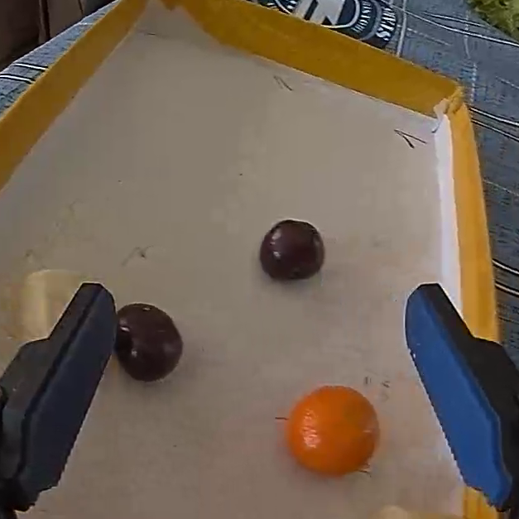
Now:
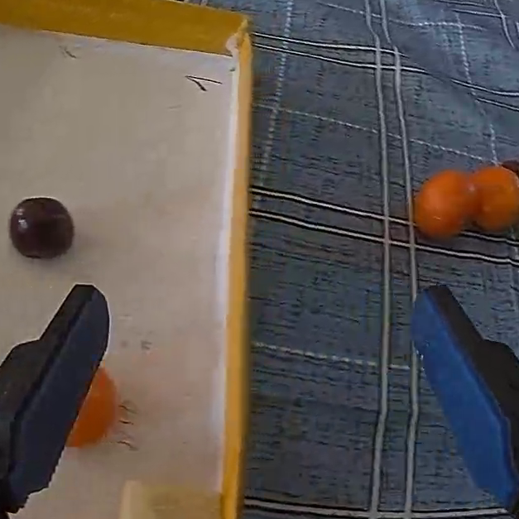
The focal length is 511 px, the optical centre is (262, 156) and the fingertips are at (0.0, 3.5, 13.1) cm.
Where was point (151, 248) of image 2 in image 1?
[380, 291]
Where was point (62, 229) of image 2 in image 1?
[317, 257]
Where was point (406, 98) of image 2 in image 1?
out of view
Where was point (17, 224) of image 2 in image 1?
[271, 246]
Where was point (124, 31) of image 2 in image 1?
[334, 72]
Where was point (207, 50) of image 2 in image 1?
[414, 109]
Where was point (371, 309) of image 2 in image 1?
out of view
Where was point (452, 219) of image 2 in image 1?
out of view
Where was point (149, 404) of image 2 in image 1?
[388, 438]
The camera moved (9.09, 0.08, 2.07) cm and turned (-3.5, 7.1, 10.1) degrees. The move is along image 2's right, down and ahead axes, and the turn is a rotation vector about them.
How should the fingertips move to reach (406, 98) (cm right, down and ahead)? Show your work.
In image 1: out of view, so can't triangulate
Depth ≈ 35.5 cm
Right of the camera ≈ 10.3 cm
Down from the camera ≈ -4.2 cm
From the fingertips = (right, down, depth) - fingertips = (10.3, -4.2, 35.5) - (0.0, 3.5, 13.1) = (10.3, -7.7, 22.4) cm
Between the fingers? no
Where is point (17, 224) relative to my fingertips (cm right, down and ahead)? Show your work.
In image 1: (271, 246)
Lens distortion: too large to triangulate
Depth ≈ 20.1 cm
Right of the camera ≈ -10.6 cm
Down from the camera ≈ 2.9 cm
From the fingertips = (right, down, depth) - fingertips = (-10.6, 2.9, 20.1) - (0.0, 3.5, 13.1) = (-10.6, -0.6, 7.0) cm
Between the fingers? no
